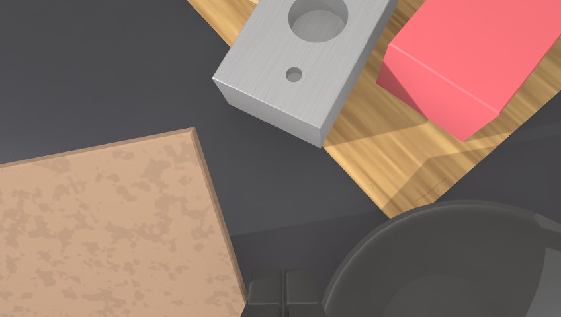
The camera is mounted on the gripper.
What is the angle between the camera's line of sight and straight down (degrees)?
16°
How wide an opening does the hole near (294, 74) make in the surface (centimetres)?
0.9 cm
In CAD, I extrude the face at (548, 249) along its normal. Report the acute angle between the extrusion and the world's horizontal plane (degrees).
28°
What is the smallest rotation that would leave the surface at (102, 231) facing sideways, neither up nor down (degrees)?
51°
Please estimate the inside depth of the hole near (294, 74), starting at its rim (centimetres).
0.6 cm
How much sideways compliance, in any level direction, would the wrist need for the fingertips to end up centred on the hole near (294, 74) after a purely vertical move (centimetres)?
10.0 cm
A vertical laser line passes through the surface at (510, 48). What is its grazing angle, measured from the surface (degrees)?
90°
